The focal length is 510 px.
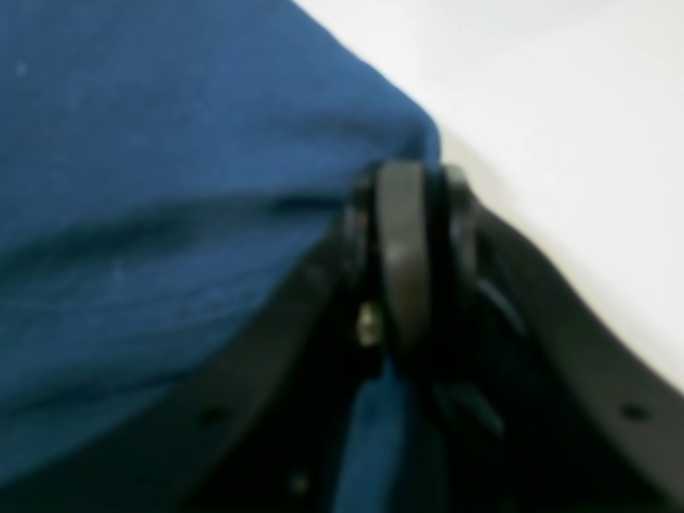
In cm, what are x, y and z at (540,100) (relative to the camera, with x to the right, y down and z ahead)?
(4.7, -3.7, 11.2)

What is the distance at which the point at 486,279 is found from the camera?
0.09m

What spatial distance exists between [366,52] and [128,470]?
0.10m

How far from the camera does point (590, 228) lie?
0.10 m

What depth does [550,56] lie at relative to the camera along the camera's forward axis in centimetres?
11.4

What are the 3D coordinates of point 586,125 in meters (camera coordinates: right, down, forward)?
(0.057, -0.031, 0.109)

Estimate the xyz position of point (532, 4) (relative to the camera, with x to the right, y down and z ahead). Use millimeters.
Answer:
(47, -63, 118)

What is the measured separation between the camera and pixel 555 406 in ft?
0.21

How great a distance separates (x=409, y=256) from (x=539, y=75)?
0.196 feet

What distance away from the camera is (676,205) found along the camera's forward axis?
0.334ft

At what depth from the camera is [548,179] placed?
0.356ft

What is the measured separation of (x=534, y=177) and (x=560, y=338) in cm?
5.4

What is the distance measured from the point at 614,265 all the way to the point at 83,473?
98 millimetres

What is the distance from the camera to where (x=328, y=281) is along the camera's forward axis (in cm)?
8.6

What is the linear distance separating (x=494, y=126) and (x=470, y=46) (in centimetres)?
2.2

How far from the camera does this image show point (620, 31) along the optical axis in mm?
112

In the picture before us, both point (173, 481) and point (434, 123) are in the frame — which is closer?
point (173, 481)

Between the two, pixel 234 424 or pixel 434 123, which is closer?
pixel 234 424

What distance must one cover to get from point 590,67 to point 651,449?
96 mm

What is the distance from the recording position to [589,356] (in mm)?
63
